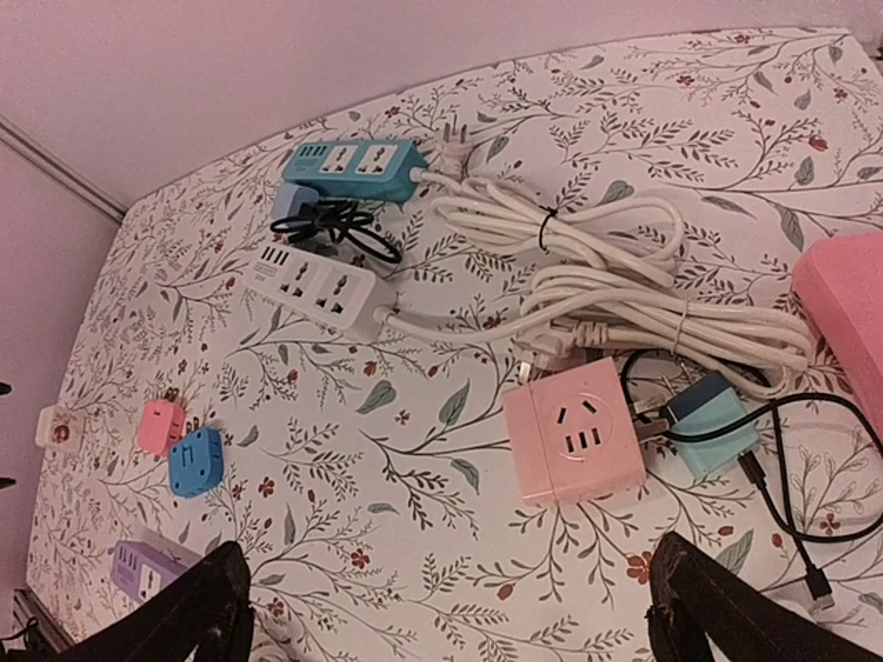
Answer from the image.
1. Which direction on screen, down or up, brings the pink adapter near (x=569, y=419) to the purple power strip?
down
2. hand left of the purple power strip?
no
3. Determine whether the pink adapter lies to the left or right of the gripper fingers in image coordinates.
right
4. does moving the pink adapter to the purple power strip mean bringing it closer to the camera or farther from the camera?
farther
